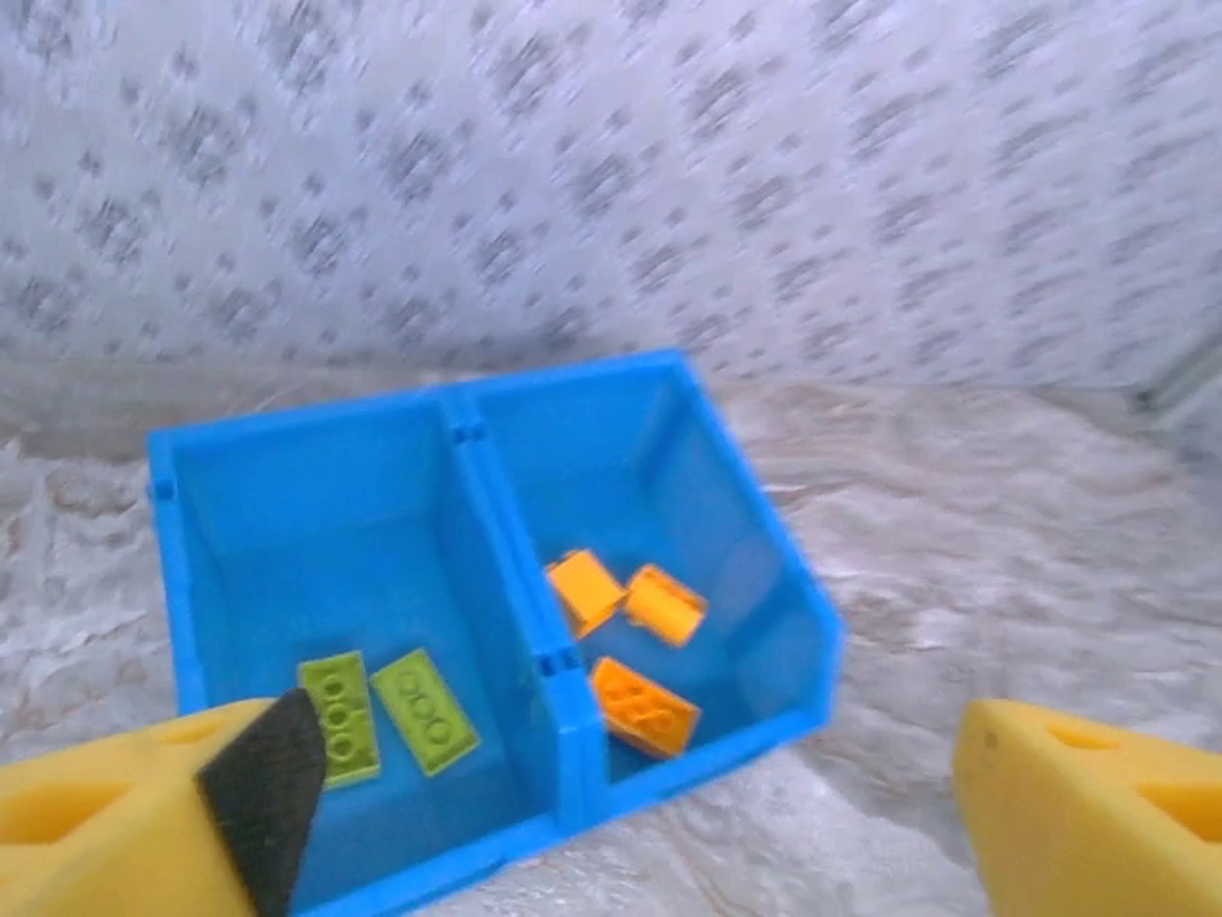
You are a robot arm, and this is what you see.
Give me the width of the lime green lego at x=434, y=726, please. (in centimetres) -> 3.3cm
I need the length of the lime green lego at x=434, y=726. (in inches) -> 2.5in
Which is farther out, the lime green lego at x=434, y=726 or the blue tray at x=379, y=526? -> the blue tray
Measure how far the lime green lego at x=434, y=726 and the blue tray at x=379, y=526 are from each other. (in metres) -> 0.137m
